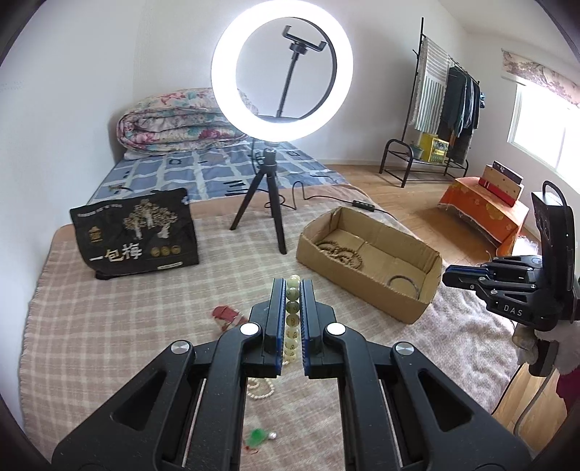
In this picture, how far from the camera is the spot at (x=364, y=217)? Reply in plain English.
The distance between the lens and the spot at (x=364, y=217) is 48.6 cm.
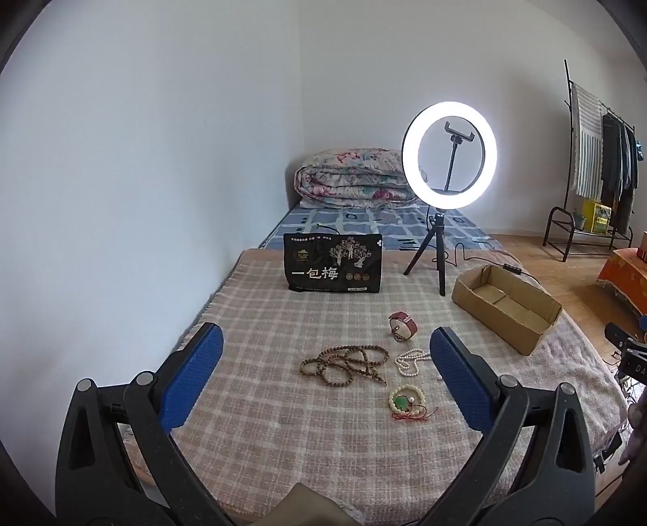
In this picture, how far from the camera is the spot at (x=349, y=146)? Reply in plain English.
The distance between the lens and the spot at (x=349, y=146) is 169.1 cm.
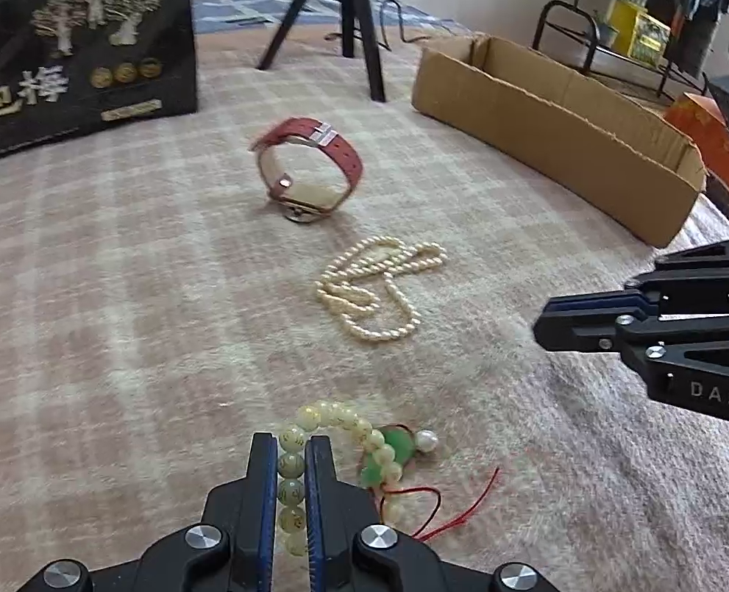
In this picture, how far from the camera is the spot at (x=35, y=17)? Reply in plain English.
The distance between the lens and the spot at (x=35, y=17) is 22.3 cm.
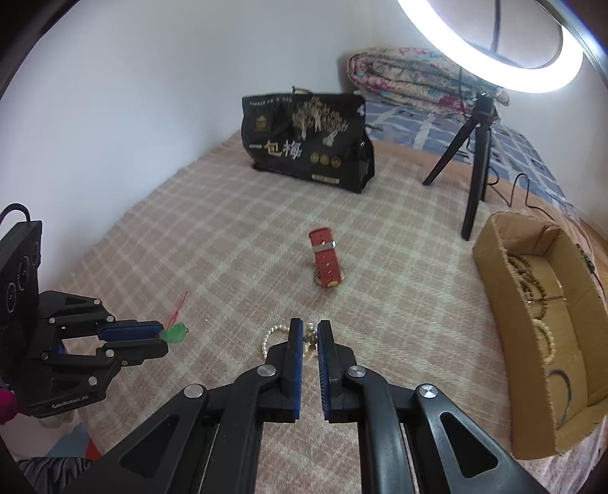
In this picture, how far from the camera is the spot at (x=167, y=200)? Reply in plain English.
The distance between the lens and the spot at (x=167, y=200) is 39.9 cm.
